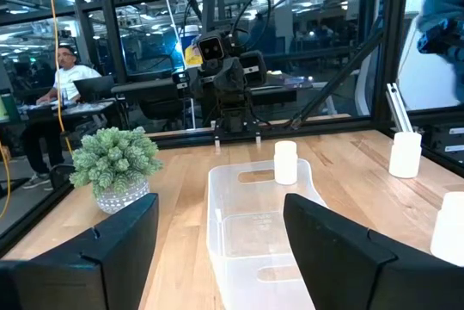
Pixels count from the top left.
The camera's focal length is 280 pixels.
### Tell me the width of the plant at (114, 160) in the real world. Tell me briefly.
About 13.0 cm.

